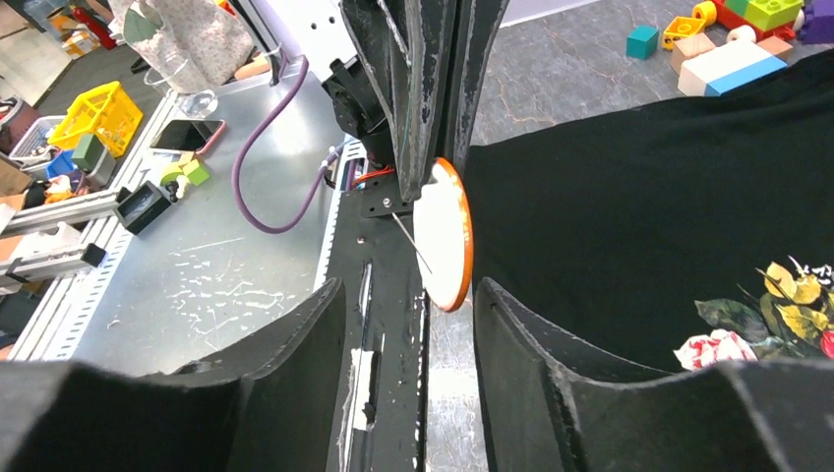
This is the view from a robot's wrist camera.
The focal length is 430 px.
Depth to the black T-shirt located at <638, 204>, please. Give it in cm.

39.4 centimeters

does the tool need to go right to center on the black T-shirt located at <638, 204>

yes

